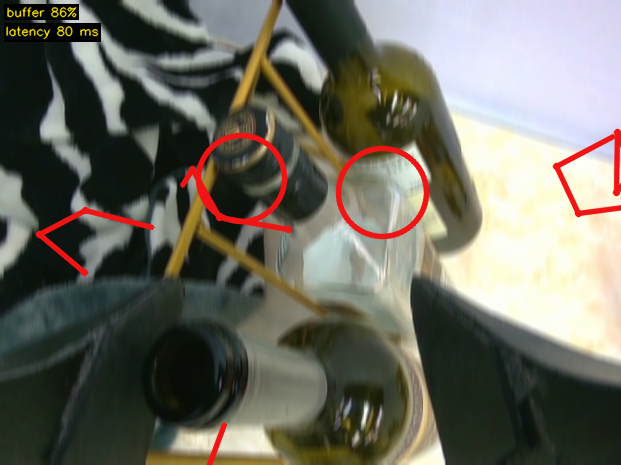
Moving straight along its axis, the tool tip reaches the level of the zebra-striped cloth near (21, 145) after six inches.
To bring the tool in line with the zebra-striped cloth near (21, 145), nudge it left.
